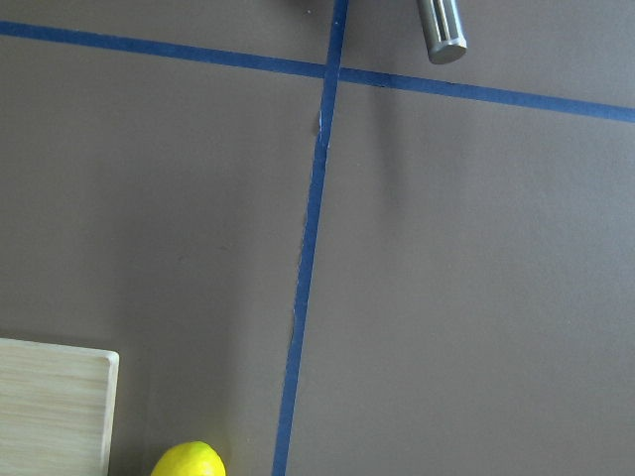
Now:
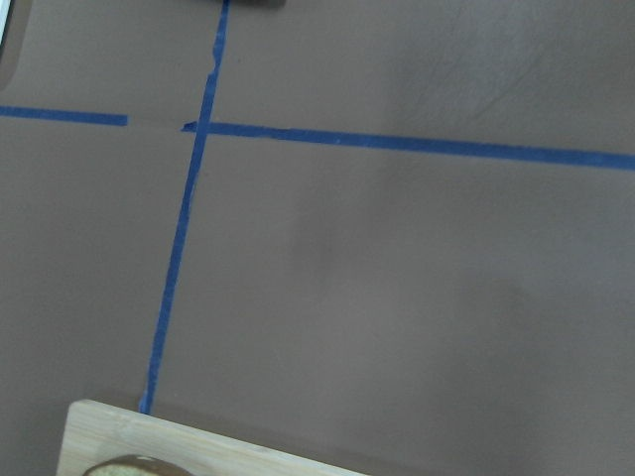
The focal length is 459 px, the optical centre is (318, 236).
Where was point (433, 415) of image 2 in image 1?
[35, 278]
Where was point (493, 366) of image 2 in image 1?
[85, 233]
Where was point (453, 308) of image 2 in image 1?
[51, 185]
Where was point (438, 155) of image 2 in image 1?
[34, 40]
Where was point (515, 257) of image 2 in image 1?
[103, 137]
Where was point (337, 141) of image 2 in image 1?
out of view
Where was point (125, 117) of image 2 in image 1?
out of view
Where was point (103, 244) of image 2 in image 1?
out of view
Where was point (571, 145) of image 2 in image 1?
[150, 36]
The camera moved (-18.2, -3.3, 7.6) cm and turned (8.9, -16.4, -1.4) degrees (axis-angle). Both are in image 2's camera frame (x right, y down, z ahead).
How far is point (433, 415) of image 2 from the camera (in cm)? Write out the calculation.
Same point in image 1: (35, 278)
Lens distortion: small
Corrected for the turn = (35, 278) rotated by (-8.9, 16.4, 1.4) degrees = (187, 338)
Shift in x = 187 - 433 = -246 px
Pixels from centre = 187 - 318 = -131 px
Depth = (focal length * move right - pixels from centre * move ahead) / shift = (459 * (-18.2) - (-131) * 7.6) / (-246) = (-8353.8 - (-995.6)) / (-246) = -7358.2 / (-246) = 29.9 cm
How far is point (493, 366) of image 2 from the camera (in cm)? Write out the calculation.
Same point in image 1: (85, 233)
Lens distortion: small
Corrected for the turn = (85, 233) rotated by (-8.9, 16.4, 1.4) degrees = (231, 298)
Shift in x = 231 - 493 = -262 px
Pixels from centre = 231 - 318 = -87 px
Depth = (focal length * move right - pixels from centre * move ahead) / shift = (459 * (-18.2) - (-87) * 7.6) / (-262) = (-8353.8 - (-661.2)) / (-262) = -7692.6 / (-262) = 29.4 cm
